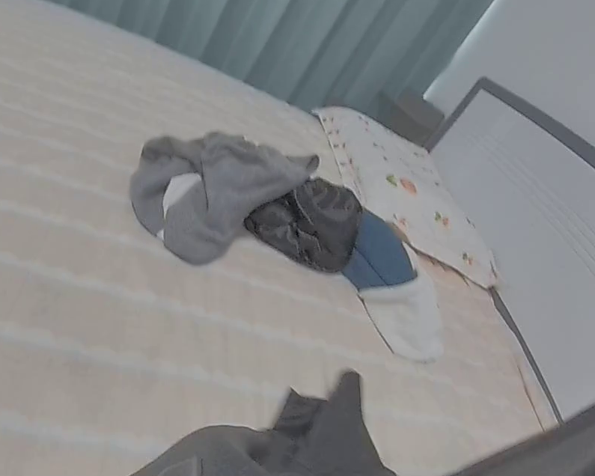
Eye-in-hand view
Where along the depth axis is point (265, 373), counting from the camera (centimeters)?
about 38.9 cm
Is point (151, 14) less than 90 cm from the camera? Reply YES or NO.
NO
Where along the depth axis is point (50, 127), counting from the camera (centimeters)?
about 48.1 cm
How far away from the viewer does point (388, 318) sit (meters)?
about 0.569 m
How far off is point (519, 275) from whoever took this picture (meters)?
about 0.936 m
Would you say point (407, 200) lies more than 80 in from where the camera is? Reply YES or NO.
NO
